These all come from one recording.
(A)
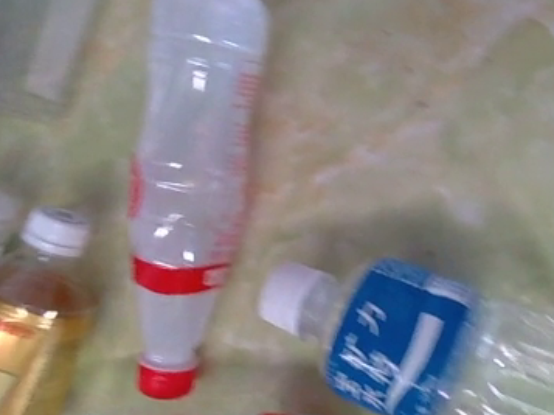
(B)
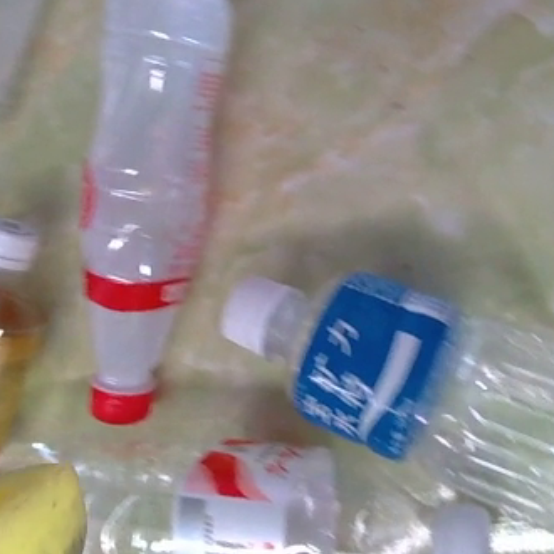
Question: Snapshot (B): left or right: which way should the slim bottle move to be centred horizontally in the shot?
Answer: Left

